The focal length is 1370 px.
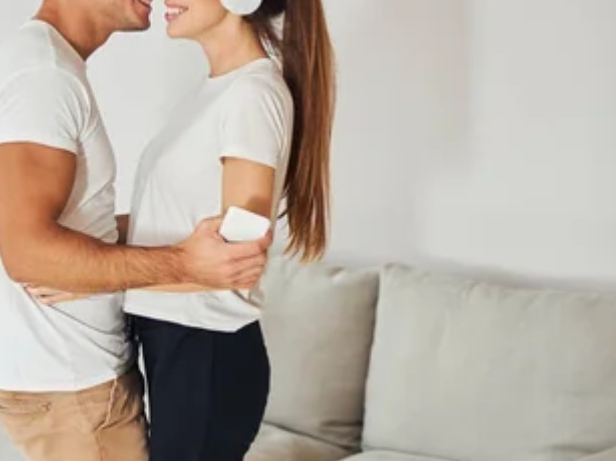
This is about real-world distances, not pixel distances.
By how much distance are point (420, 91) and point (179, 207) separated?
59.1 inches

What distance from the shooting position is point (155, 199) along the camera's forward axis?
1809 mm

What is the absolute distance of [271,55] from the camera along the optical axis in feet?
6.25

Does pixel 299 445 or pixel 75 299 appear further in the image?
pixel 299 445

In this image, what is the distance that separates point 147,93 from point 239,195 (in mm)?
2045

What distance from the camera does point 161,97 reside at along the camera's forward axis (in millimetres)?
3681

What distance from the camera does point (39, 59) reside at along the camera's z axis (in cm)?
168

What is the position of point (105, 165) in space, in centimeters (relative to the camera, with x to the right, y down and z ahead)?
(-26, -8, 176)

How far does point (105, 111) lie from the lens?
12.5 feet

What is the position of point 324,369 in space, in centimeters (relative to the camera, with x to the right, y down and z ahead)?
(4, 30, 298)

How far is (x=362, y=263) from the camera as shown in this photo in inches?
132

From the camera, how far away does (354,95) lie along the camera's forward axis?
3322mm

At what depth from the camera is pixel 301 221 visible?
6.38 feet

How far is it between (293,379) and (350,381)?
13cm

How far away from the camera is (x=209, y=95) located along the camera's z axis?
1831mm

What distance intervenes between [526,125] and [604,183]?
0.23 meters

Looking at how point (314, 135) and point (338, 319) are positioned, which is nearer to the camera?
point (314, 135)

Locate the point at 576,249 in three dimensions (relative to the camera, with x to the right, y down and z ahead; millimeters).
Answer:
(581, 41, 2950)

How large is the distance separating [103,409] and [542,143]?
1519 mm

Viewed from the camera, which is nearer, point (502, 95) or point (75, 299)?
point (75, 299)

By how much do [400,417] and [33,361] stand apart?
126 centimetres
